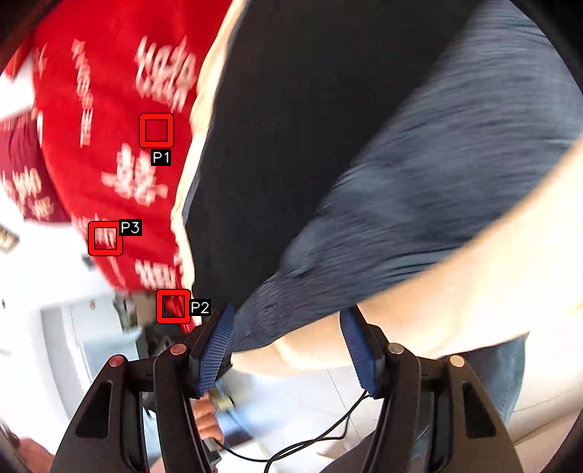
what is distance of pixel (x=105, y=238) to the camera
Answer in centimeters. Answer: About 73.8 centimeters.
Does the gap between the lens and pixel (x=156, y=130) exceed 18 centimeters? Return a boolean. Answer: True
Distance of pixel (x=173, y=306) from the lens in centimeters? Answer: About 125.0 centimeters.
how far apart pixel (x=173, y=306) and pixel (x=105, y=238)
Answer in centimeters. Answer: About 65.7 centimeters.
